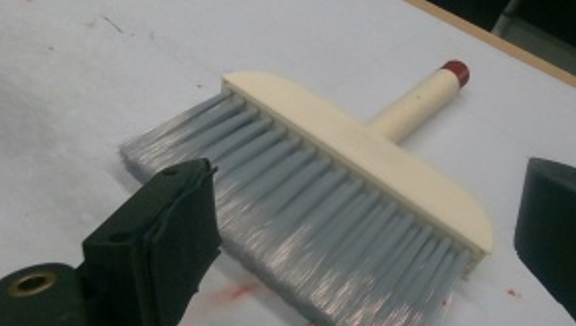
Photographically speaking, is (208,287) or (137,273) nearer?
(137,273)

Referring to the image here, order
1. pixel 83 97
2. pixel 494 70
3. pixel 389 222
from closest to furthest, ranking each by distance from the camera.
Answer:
pixel 389 222, pixel 83 97, pixel 494 70

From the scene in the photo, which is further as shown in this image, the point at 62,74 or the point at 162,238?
the point at 62,74

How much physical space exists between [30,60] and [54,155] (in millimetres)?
77

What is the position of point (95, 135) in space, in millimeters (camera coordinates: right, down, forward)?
(-91, -13, 216)

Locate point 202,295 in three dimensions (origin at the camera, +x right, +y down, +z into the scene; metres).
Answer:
(-0.032, 0.051, 0.167)

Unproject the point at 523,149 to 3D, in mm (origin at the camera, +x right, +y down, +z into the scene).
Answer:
(167, -10, 287)

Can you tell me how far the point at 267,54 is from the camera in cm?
30.8

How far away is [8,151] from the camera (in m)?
0.198

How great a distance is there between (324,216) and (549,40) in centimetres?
163.4

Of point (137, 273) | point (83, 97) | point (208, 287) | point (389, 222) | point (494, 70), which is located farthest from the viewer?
point (494, 70)

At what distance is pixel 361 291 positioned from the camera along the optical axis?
0.541ft

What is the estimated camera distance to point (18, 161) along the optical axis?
0.196 m

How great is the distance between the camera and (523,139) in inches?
11.70

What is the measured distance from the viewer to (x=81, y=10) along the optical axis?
0.296 m

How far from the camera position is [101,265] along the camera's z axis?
0.067m

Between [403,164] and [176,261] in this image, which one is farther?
[403,164]

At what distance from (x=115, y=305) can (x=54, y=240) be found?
120mm

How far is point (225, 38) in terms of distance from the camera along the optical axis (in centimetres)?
31.1

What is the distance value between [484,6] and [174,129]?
1724 millimetres

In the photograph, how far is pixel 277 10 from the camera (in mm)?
366

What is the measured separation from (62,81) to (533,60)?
46.9cm

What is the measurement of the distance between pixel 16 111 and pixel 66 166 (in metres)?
0.044
